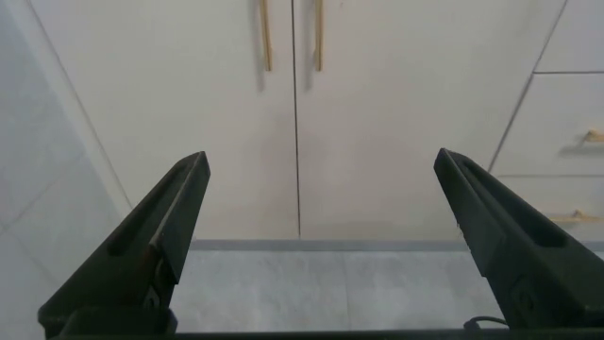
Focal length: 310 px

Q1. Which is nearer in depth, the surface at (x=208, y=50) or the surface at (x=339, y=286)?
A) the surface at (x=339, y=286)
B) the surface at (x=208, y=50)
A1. B

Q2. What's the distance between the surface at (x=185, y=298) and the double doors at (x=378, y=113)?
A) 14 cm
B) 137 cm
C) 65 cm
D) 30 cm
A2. C

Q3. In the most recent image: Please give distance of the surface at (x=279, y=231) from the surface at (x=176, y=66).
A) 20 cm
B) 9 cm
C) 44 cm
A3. C

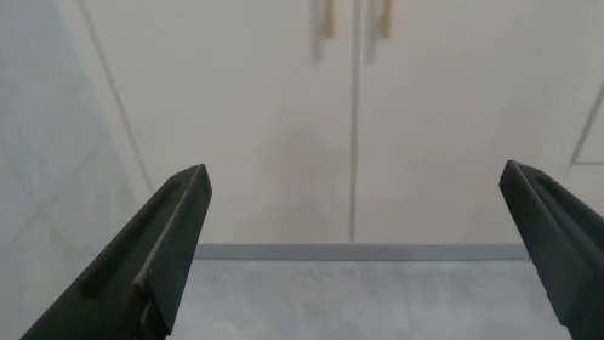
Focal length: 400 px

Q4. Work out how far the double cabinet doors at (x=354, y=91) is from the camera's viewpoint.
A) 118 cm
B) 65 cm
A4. B

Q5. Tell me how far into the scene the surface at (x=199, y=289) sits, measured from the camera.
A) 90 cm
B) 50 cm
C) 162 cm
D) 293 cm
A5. A

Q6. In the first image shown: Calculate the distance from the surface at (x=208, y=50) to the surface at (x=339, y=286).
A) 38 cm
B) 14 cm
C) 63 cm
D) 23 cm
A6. C

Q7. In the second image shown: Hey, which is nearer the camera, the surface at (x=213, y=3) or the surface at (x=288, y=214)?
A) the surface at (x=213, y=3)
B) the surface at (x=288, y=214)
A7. A

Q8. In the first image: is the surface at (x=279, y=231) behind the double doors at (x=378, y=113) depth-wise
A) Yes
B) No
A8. A

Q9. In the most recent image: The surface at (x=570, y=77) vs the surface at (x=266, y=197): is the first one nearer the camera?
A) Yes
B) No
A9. A

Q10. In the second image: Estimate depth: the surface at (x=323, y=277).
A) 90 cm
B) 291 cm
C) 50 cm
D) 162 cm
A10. A

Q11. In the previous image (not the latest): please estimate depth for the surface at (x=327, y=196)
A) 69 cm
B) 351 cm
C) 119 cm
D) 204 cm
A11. A

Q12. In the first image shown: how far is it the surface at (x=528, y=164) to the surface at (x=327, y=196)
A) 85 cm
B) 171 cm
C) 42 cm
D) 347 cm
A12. C

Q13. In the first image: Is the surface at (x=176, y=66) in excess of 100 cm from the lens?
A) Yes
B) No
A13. B

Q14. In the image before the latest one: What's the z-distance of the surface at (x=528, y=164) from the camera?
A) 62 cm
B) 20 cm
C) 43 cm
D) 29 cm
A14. A

